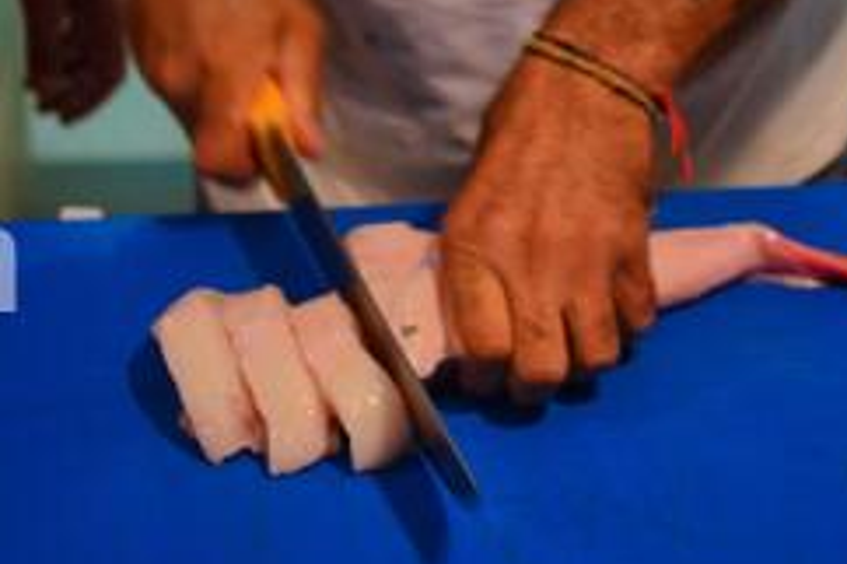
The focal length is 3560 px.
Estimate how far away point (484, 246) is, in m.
1.646
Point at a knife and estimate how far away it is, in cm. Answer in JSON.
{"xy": [351, 285], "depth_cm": 166.5}
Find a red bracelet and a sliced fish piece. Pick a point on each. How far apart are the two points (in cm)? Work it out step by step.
Red bracelet: at (628, 92), depth ≈ 168.5 cm
Sliced fish piece: at (278, 380), depth ≈ 160.9 cm
Difference across the image ≈ 20.3 cm
Depth difference = 168.5 - 160.9 = 7.6 cm
Total distance = √(difference across the image² + depth difference²) = √(20.3² + 7.6²) = 21.7 cm
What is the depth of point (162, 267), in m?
1.744
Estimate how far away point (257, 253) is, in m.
1.754
